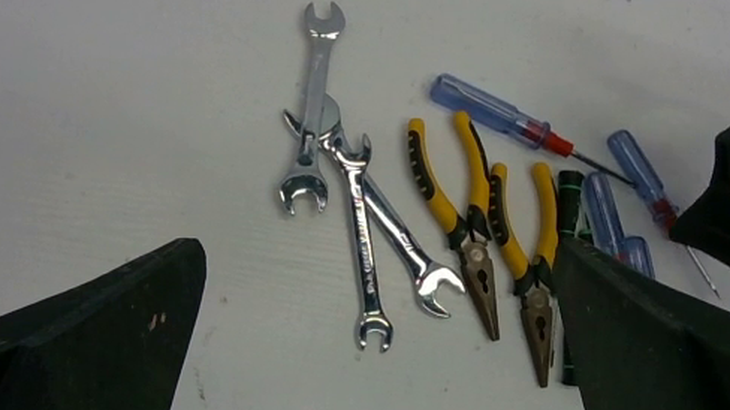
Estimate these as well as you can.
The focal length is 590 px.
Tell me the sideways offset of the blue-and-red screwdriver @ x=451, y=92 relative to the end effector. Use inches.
Looks like 1.7 in right.
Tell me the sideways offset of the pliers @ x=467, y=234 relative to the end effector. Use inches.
Looks like 2.1 in right.
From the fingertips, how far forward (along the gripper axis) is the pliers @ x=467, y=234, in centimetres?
15.0 cm in the pointing direction.
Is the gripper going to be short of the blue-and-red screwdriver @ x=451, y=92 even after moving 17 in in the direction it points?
Nope.
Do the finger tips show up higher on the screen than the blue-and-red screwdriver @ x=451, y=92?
Nope.
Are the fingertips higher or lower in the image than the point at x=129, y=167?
In the image, the fingertips appear lower than the point at x=129, y=167.
